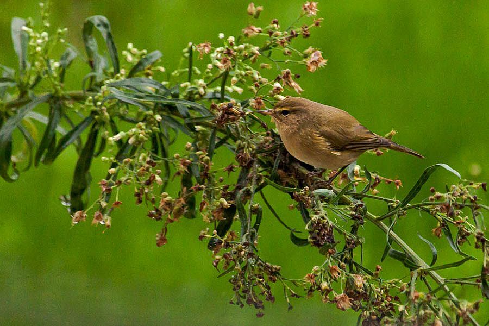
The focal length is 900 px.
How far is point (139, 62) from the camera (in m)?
0.615
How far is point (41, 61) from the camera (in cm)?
62.0
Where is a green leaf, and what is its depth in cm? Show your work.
Location: (161, 99)
Edge pixels: (108, 88), (213, 116)
Apparent span = √((213 − 108)² + (116 − 88)²) = 109 px
Actual span ≈ 6.7 cm
Depth = focal length × actual span / apparent span = 900 × 6.7 / 109 = 55.3 cm
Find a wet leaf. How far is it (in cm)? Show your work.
Location: (82, 171)
Edge pixels: (73, 212), (94, 123)
Apparent span = √((94 − 73)² + (212 − 123)²) = 91 px
Actual span ≈ 6.2 cm
Depth = focal length × actual span / apparent span = 900 × 6.2 / 91 = 61.3 cm
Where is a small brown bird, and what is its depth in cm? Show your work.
Location: (324, 133)
Edge pixels: (259, 112), (422, 157)
Apparent span = √((422 − 259)² + (157 − 112)²) = 169 px
Actual span ≈ 10.9 cm
Depth = focal length × actual span / apparent span = 900 × 10.9 / 169 = 58.0 cm
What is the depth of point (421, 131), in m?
0.831
